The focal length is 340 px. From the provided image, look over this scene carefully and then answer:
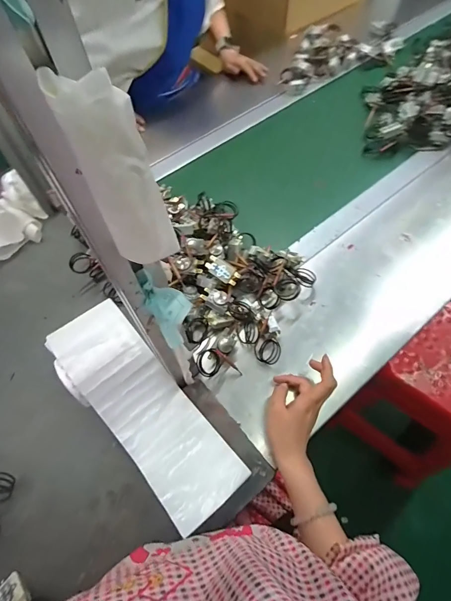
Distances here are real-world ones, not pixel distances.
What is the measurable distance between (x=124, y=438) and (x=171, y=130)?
786mm

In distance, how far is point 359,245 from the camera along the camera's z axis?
646mm

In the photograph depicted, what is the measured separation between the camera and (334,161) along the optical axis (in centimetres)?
80.4

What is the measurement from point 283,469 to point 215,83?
3.446 ft

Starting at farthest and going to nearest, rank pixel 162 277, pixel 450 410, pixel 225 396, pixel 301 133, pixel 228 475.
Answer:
pixel 301 133 > pixel 450 410 > pixel 225 396 > pixel 228 475 > pixel 162 277

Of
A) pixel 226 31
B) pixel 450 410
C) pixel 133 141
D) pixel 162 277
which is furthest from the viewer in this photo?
pixel 226 31

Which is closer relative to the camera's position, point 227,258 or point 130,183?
point 130,183

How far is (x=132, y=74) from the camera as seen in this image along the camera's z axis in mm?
830

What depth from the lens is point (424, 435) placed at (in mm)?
1071

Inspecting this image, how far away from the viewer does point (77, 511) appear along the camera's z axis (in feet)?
1.420

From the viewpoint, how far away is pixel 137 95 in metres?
0.860

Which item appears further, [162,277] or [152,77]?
[152,77]

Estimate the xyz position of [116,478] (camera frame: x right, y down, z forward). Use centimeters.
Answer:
(-14.5, 23.8, 45.1)

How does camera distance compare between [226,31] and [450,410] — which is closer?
[450,410]

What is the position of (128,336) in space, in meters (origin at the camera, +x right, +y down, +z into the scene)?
(-0.141, 0.052, 0.491)

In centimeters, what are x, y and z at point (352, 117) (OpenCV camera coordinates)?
(31.3, -45.0, 83.0)

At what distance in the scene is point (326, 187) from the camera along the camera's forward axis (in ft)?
2.617

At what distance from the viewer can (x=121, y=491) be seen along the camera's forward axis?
1.461ft

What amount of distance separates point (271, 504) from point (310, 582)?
0.914 ft

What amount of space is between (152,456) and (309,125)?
80.7cm

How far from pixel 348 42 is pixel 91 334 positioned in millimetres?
1033

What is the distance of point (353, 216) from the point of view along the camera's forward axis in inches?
26.94

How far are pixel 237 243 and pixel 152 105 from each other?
537 mm
